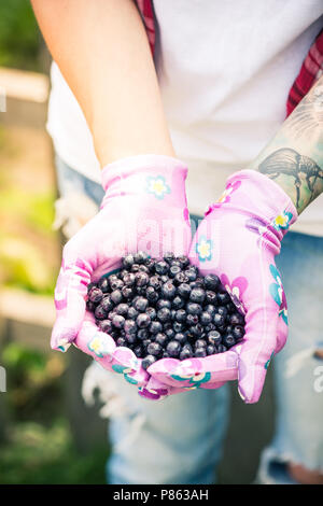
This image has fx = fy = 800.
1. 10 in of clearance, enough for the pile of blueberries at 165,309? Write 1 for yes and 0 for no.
1
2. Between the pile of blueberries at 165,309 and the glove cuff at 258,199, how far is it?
approx. 4.7 in
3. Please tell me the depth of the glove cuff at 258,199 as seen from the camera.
approx. 25.5 in
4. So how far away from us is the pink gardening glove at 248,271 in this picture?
approx. 24.9 in
